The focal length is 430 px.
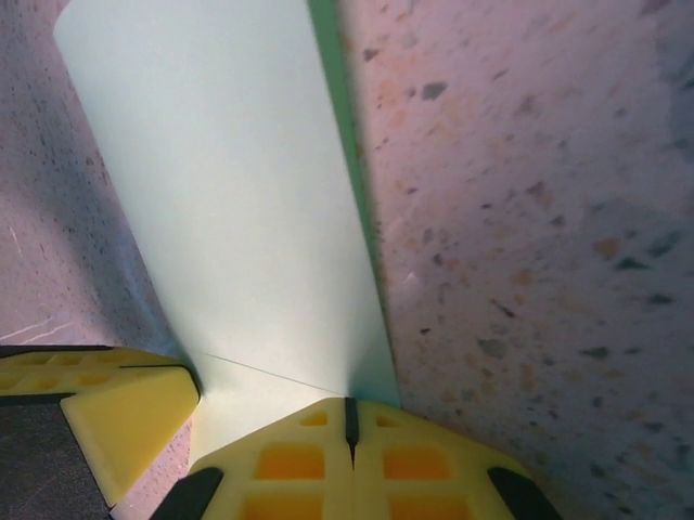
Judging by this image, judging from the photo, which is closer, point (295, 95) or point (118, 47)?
point (295, 95)

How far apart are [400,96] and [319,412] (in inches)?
2.30

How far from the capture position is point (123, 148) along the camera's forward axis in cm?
12.5

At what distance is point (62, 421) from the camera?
0.369 feet

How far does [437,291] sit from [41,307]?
315 mm

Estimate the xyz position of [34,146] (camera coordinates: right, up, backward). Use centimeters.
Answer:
(-13.5, 5.0, -18.0)

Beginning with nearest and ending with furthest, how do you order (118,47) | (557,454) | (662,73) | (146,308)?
(662,73) < (557,454) < (118,47) < (146,308)

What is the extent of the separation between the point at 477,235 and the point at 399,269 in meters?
0.02

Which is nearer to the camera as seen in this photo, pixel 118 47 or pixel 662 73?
pixel 662 73

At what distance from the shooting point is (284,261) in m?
0.09

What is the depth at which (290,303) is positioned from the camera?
0.10 meters

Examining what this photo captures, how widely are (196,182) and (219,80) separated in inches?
1.07

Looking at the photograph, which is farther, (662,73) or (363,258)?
(363,258)

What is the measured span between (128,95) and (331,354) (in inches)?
3.44

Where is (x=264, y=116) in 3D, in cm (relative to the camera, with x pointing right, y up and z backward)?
(-1.6, 2.9, -8.2)

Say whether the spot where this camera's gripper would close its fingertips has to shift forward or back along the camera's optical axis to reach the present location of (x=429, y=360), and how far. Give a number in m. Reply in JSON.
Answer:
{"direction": "back", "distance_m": 0.017}

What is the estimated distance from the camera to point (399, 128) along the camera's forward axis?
64 mm

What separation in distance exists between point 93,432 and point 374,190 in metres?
0.10

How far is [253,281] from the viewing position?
10.3cm

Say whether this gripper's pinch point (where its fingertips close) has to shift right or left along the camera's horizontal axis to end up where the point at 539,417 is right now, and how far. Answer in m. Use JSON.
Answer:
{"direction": "right", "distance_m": 0.028}

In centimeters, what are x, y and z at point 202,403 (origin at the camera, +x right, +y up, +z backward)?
(-5.3, -5.1, -15.3)

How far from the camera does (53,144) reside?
0.16 m

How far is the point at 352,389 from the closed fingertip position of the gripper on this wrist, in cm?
0.7

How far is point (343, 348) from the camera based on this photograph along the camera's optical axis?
3.53 inches

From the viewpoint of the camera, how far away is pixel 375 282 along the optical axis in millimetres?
77

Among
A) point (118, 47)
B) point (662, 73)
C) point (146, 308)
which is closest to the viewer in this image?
point (662, 73)

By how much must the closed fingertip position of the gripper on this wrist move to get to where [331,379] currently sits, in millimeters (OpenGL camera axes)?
(-5, 8, -3)
